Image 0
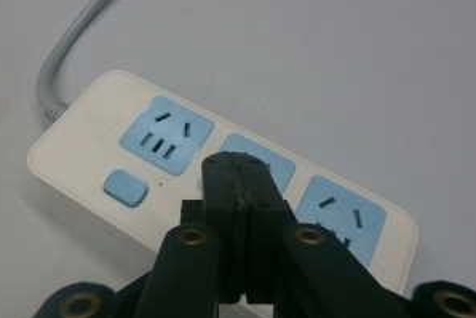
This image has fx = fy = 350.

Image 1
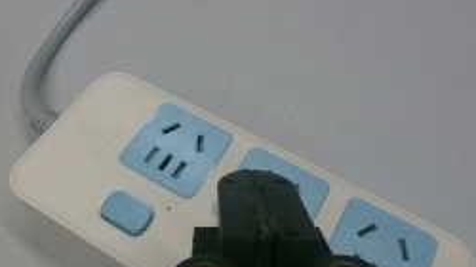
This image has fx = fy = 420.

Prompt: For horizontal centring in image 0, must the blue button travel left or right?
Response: right

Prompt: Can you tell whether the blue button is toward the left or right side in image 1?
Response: left

